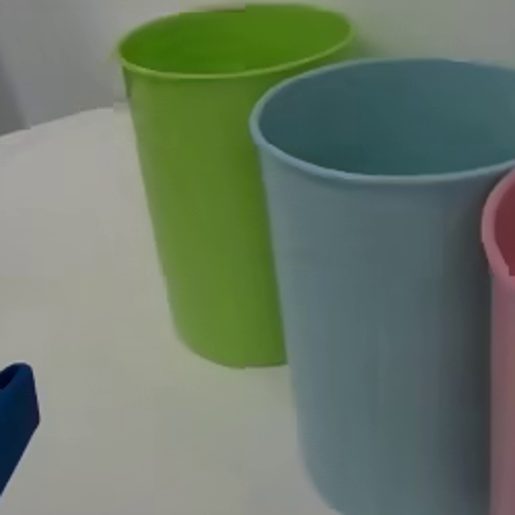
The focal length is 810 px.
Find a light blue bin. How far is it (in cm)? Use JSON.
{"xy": [373, 200], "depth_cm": 35.1}
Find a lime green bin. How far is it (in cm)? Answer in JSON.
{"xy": [190, 95], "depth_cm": 48.5}
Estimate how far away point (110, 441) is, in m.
0.52
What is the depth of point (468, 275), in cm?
36.6
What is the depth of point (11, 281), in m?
0.70
